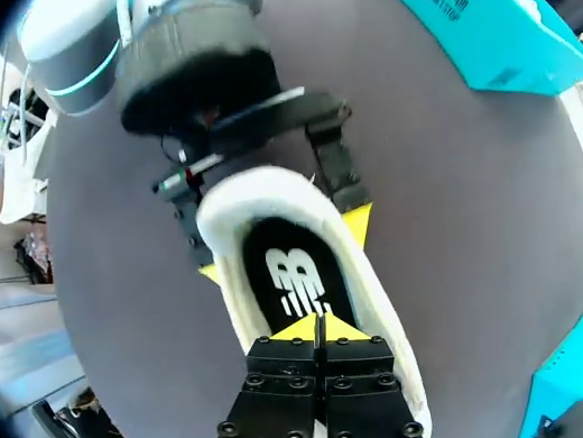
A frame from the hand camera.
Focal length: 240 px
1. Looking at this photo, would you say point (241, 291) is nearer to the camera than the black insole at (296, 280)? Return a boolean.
true
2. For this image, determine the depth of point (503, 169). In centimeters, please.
approx. 17.9 cm
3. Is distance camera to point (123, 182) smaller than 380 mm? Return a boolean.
true
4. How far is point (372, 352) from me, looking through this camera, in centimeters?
approx. 7.4 cm
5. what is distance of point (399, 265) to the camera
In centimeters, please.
approx. 18.0 cm
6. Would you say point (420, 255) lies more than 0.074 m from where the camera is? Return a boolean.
true
